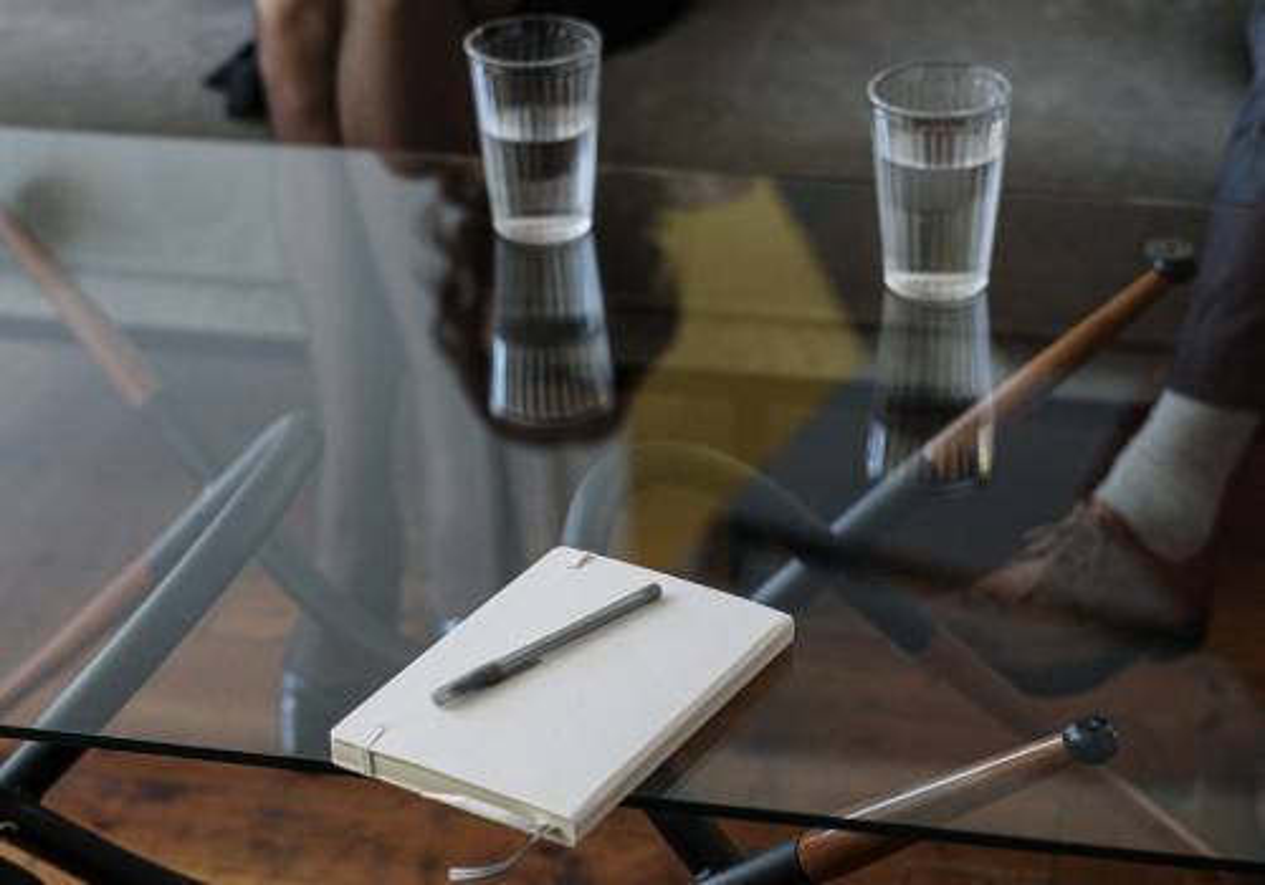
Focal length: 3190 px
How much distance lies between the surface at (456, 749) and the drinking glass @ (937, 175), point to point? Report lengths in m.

0.5 metres

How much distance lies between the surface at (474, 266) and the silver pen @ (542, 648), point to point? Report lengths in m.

0.5 metres

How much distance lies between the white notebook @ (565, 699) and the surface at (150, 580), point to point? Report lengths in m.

0.3 metres

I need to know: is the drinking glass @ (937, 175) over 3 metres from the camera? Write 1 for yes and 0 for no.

0

